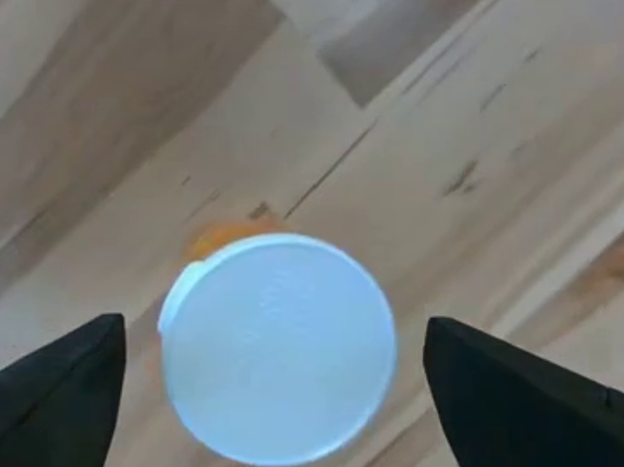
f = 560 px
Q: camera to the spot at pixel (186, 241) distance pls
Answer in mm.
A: 168 mm
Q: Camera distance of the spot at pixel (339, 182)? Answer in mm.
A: 177 mm
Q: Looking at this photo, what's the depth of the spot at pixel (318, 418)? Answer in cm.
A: 11.6 cm
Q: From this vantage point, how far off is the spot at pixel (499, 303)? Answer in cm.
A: 19.7 cm
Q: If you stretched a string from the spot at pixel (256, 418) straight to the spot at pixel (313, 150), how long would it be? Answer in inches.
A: 3.5 in
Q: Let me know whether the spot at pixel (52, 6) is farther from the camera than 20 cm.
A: no
